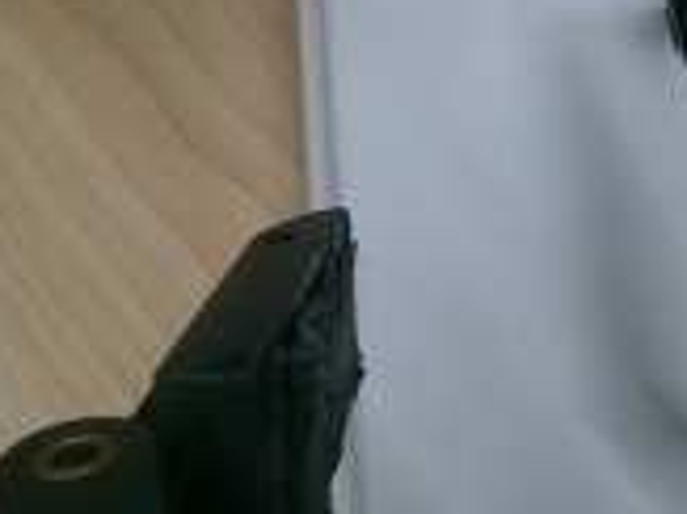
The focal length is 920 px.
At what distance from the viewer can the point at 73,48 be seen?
23.1 cm

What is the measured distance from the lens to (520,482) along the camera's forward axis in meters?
0.172

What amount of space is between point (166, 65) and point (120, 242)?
0.046 meters

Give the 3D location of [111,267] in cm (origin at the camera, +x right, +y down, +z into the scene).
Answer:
(-4.9, 0.2, 21.3)

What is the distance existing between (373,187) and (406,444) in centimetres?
5.3

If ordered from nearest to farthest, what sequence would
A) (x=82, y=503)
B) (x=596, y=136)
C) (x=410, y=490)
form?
(x=82, y=503) < (x=410, y=490) < (x=596, y=136)

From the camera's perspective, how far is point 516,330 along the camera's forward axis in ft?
0.597

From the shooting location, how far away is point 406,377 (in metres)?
0.179

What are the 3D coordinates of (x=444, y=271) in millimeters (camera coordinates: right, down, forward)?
(21, 3, 186)

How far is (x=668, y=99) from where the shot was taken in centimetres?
20.1

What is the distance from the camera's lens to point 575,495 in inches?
6.74

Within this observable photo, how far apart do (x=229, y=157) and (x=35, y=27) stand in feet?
0.188

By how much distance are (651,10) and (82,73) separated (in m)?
0.137

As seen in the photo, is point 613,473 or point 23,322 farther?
point 23,322

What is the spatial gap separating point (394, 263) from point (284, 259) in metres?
0.096

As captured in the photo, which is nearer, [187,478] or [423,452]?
[187,478]

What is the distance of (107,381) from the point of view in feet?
0.673

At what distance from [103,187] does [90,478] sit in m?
0.157

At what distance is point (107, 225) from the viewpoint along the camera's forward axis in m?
0.216

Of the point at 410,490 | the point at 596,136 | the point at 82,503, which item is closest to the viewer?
the point at 82,503

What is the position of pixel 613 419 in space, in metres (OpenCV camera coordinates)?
(0.053, 0.032, 0.176)

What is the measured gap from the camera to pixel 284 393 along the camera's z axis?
0.078 metres

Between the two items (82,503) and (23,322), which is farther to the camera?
(23,322)
